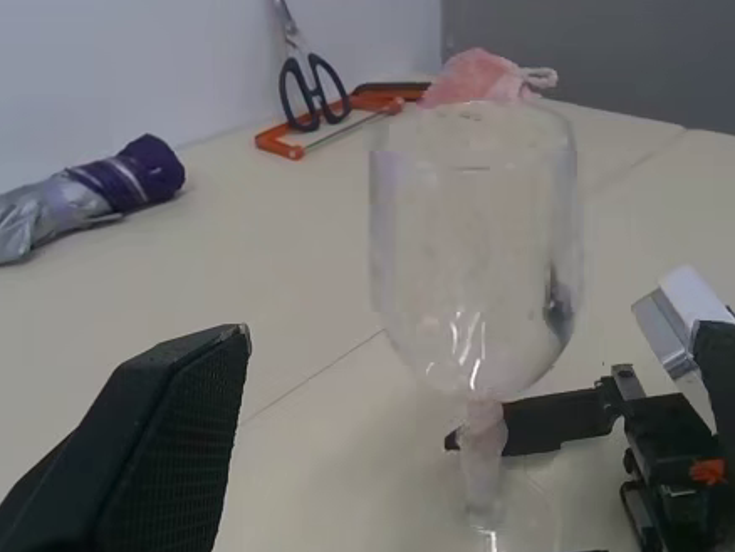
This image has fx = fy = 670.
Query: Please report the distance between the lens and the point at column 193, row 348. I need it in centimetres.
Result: 8.7 cm
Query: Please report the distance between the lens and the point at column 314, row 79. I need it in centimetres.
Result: 75.6 cm
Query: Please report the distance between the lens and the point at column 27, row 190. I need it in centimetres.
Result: 53.8 cm
